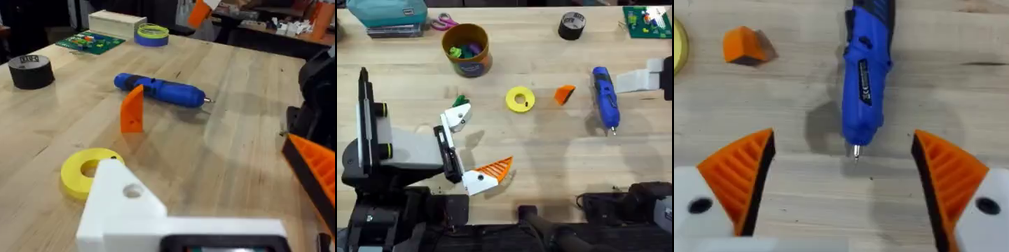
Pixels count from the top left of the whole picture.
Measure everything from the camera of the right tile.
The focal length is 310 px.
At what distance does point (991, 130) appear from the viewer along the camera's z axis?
0.380 metres

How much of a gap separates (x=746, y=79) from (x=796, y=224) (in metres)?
0.197

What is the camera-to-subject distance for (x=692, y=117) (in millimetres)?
381

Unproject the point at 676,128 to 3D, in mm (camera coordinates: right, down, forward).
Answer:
(-209, 3, 383)

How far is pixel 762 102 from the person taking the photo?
1.237ft

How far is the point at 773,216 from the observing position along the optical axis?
40.0 cm

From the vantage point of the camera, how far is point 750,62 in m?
0.344

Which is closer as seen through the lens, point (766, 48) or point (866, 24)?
point (866, 24)

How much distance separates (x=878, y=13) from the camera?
1.061ft

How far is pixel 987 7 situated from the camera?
358mm

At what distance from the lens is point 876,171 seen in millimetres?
389

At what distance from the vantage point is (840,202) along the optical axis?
396 millimetres

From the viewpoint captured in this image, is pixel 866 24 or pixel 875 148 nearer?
pixel 866 24

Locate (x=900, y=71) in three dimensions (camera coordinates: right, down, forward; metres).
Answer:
(0.071, -0.066, 0.370)

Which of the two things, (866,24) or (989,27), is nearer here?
(866,24)

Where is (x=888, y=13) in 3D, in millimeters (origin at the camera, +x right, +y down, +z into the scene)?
(50, -121, 327)

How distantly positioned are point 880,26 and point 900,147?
0.486ft

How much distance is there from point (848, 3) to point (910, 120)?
0.522ft

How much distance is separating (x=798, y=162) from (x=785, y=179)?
2.8 centimetres

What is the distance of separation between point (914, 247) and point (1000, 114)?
0.660 ft

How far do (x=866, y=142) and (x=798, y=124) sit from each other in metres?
0.092
